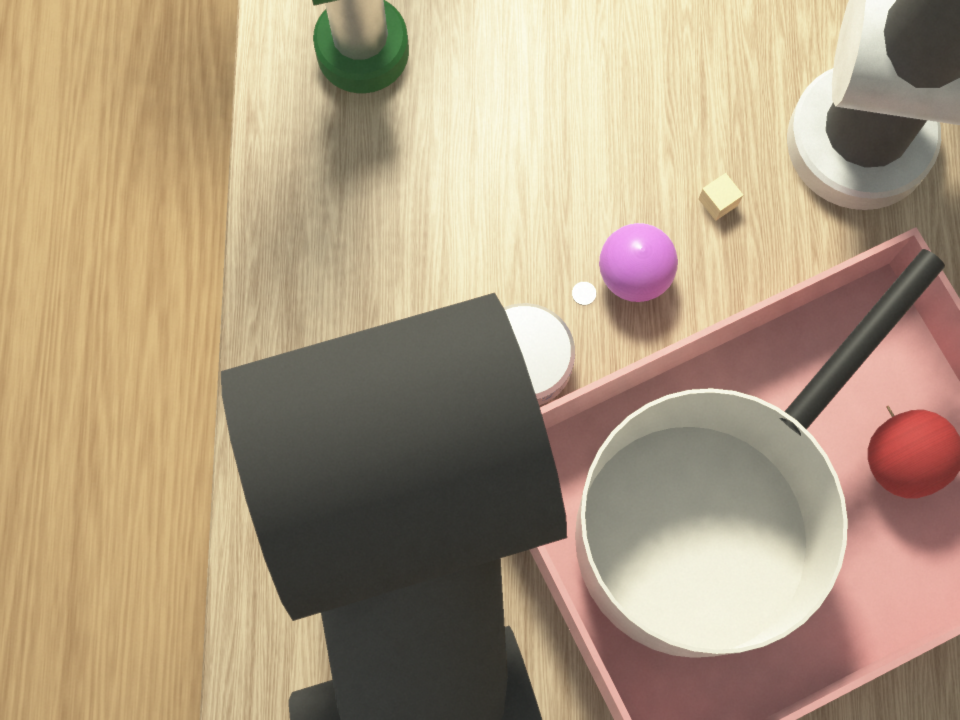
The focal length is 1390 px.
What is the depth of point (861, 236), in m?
1.23
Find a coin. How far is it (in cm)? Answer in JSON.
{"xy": [584, 293], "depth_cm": 121.1}
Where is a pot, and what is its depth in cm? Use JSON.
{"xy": [725, 506], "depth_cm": 115.7}
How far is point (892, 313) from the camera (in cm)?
106.4
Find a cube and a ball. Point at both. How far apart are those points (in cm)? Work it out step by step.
Cube: at (720, 196), depth ≈ 120.9 cm
Ball: at (638, 262), depth ≈ 115.2 cm
Difference across the image ≈ 9.9 cm
Depth difference = 120.9 - 115.2 = 5.7 cm
Total distance = sqrt(difference across the image^2 + depth difference^2) = sqrt(9.9^2 + 5.7^2) = 11.4 cm
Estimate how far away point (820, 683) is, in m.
1.12
